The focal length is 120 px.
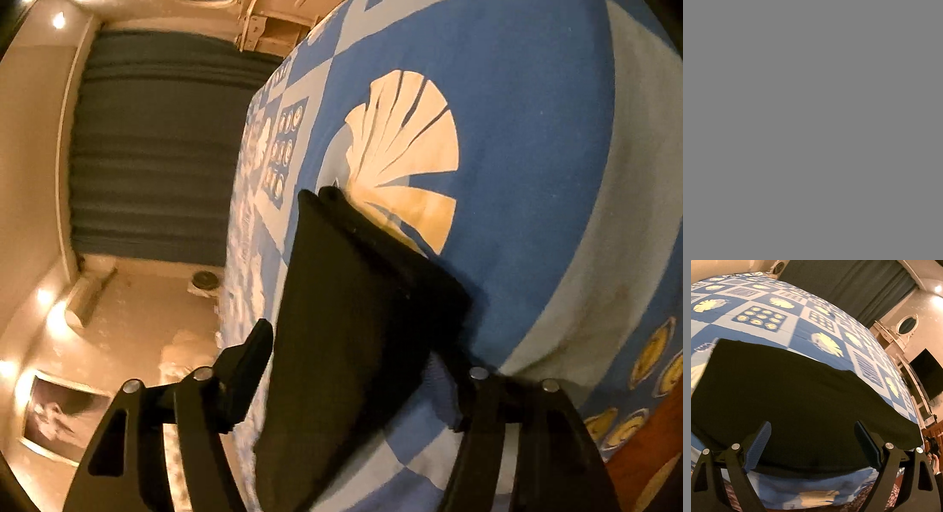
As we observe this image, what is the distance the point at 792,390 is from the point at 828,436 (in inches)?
3.42

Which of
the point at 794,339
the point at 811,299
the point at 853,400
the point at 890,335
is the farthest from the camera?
the point at 890,335

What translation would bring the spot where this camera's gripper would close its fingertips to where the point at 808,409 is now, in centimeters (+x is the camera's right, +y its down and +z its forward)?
(-0.6, -0.4, 3.9)

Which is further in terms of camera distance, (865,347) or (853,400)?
(865,347)

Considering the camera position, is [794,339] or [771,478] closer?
[771,478]

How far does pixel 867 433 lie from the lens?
8.4 centimetres

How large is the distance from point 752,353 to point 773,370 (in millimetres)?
49

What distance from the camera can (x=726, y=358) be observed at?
0.138 metres

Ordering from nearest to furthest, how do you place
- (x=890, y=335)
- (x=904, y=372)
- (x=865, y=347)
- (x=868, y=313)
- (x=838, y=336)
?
(x=838, y=336) → (x=865, y=347) → (x=904, y=372) → (x=890, y=335) → (x=868, y=313)

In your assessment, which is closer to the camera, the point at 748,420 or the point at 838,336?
the point at 748,420

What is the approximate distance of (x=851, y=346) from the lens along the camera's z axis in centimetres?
51.9

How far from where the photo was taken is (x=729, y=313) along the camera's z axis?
22.5cm

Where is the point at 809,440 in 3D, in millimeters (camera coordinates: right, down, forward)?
(-9, 72, 144)

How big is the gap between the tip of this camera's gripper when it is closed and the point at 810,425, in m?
0.032

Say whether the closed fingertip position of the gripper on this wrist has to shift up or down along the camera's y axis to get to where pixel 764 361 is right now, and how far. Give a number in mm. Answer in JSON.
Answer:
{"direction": "up", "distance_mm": 78}

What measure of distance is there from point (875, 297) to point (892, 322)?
82.7 centimetres

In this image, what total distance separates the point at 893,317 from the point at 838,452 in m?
3.750

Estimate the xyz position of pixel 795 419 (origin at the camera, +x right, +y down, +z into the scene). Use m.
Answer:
(-0.029, 0.043, 0.151)

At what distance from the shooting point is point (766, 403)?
0.465 feet

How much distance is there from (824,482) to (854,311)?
3285 mm

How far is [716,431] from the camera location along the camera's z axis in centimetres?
8.8

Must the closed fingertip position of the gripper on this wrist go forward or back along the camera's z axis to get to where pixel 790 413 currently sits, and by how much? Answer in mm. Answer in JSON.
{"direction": "forward", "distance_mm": 23}

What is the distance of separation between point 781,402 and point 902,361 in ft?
7.660

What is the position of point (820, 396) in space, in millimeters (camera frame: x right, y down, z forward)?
(7, 17, 198)

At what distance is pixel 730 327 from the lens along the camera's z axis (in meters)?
0.200

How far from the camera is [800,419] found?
15.4 centimetres

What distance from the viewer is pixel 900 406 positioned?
1.549 ft
